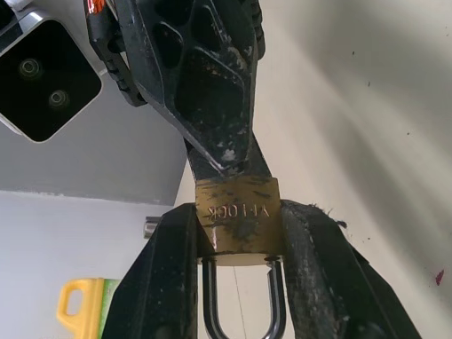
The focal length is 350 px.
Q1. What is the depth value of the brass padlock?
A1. 8.9 centimeters

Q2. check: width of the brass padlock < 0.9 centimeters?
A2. No

